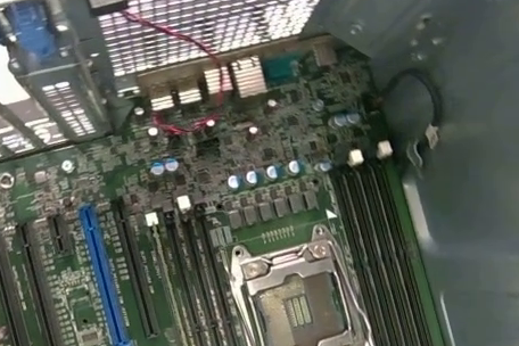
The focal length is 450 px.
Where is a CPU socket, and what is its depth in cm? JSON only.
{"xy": [304, 320], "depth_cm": 29.3}
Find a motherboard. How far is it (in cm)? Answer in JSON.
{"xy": [134, 270], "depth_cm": 28.2}
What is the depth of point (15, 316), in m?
0.281
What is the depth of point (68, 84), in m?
0.202
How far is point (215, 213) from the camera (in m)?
0.295
